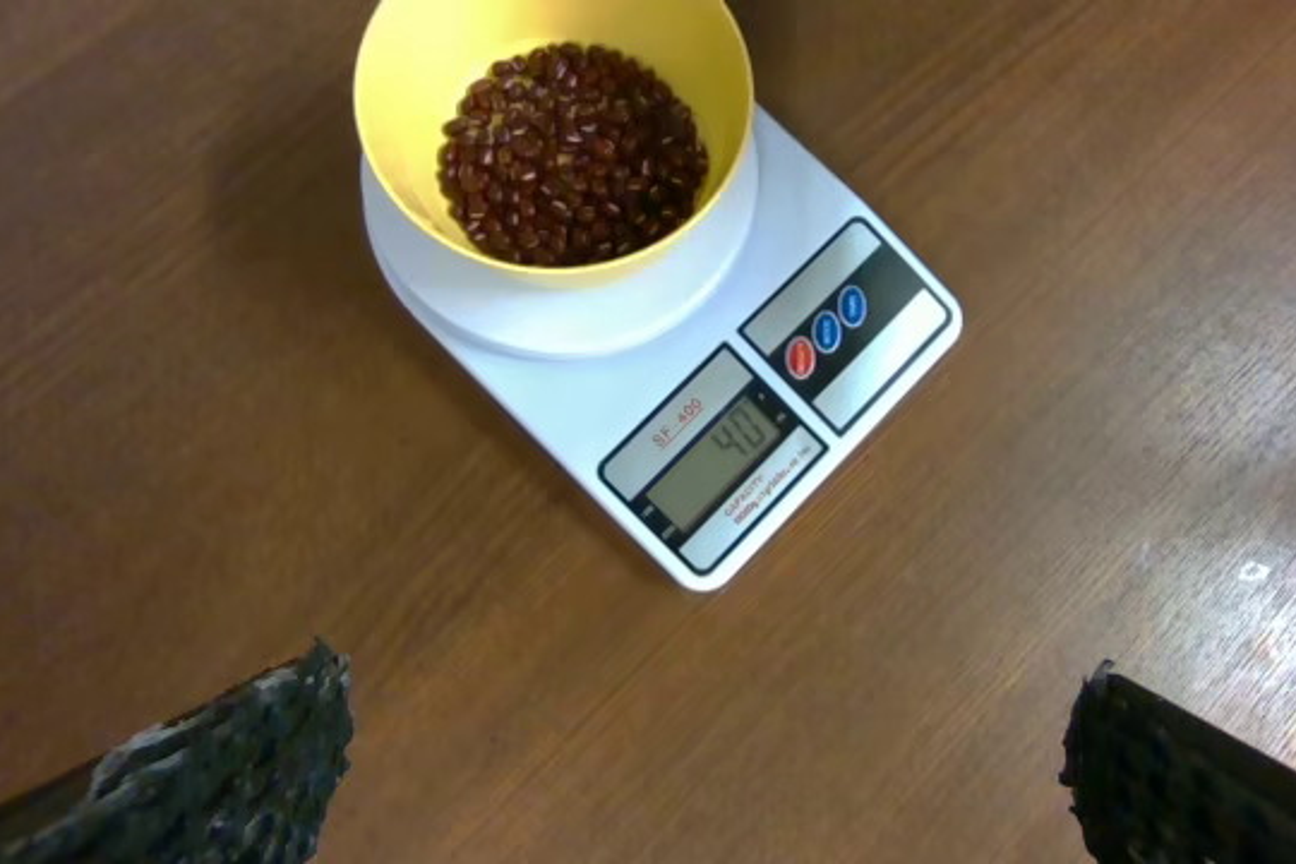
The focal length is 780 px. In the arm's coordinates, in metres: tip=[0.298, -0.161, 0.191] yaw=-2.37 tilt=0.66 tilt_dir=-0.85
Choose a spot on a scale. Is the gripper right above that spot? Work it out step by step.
Scale: at (702, 380)
Spot straight below the gripper: (696, 629)
Error right in the image ~ 0.001 m
Error up in the image ~ 0.090 m
Image right, in the arm's axes = (cos(yaw), sin(yaw)) = (cos(-2.37), sin(-2.37)) = (-0.717, -0.697)
Image up, in the arm's axes = (-sin(yaw), cos(yaw)) = (0.697, -0.717)
Move = error right * image right + error up * image up = 0.001 * (-0.717, -0.697) + 0.090 * (0.697, -0.717) = (0.062, -0.065) m
Goal = tip + move = (0.298, -0.161) + (0.062, -0.065) = (0.360, -0.226) m
Distance to move = sqrt(0.062**2 + (-0.065)**2) = 0.090 m
Lined up (within 0.02 m)? 0.090 >= 0.02, so no
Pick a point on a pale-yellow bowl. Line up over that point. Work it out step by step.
Pale-yellow bowl: at (435, 39)
Spot straight below the gripper: (696, 629)
Error right in the image ~ -0.088 m
Error up in the image ~ 0.190 m
Image right, in the arm's axes = (cos(yaw), sin(yaw)) = (cos(-2.37), sin(-2.37)) = (-0.717, -0.697)
Image up, in the arm's axes = (-sin(yaw), cos(yaw)) = (0.697, -0.717)
Move = error right * image right + error up * image up = -0.088 * (-0.717, -0.697) + 0.190 * (0.697, -0.717) = (0.196, -0.075) m
Goal = tip + move = (0.298, -0.161) + (0.196, -0.075) = (0.494, -0.236) m
Distance to move = sqrt(0.196**2 + (-0.075)**2) = 0.210 m
Lined up before the move (within 0.02 m)? 0.210 >= 0.02, so no
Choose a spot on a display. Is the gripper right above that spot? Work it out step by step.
Display: at (738, 440)
Spot straight below the gripper: (696, 629)
Error right in the image ~ 0.014 m
Error up in the image ~ 0.069 m
Image right, in the arm's axes = (cos(yaw), sin(yaw)) = (cos(-2.37), sin(-2.37)) = (-0.717, -0.697)
Image up, in the arm's axes = (-sin(yaw), cos(yaw)) = (0.697, -0.717)
Move = error right * image right + error up * image up = 0.014 * (-0.717, -0.697) + 0.069 * (0.697, -0.717) = (0.038, -0.059) m
Goal = tip + move = (0.298, -0.161) + (0.038, -0.059) = (0.336, -0.220) m
Distance to move = sqrt(0.038**2 + (-0.059)**2) = 0.070 m
Lined up (within 0.02 m)? 0.070 >= 0.02, so no
